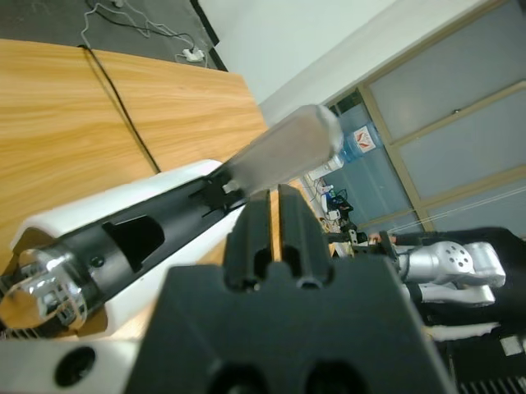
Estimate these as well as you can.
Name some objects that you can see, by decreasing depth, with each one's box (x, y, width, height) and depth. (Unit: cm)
1. blue water jug: [339, 121, 44, 42]; 225.1 cm
2. white power strip: [182, 48, 23, 14]; 193.8 cm

